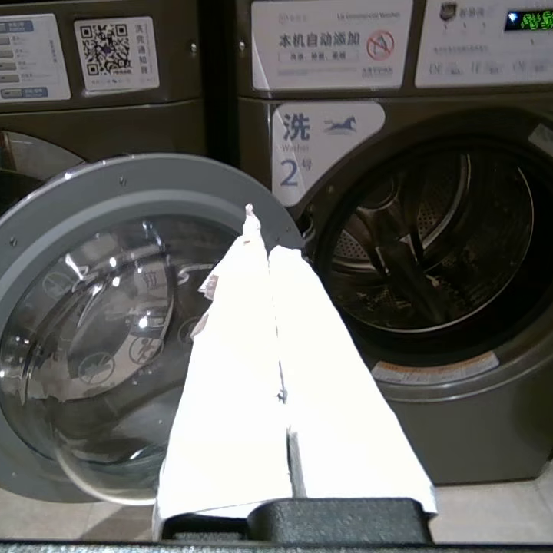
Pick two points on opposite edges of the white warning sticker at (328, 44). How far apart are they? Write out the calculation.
Real size ≈ 19.4 cm
Edge pixels: (251, 44), (406, 44)
Size in pixels = 406 - 251 = 155 px
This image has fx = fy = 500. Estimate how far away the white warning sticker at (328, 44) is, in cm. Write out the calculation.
Depth = focal length * real size / size in pixels = 500 * 19.4 / 155 = 62.6 cm
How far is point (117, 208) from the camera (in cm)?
58.3
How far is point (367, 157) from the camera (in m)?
0.782
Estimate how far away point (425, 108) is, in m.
0.666
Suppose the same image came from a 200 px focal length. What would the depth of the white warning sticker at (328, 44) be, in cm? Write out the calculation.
Depth = focal length * real size / size in pixels = 200 * 19.4 / 155 = 25.0 cm
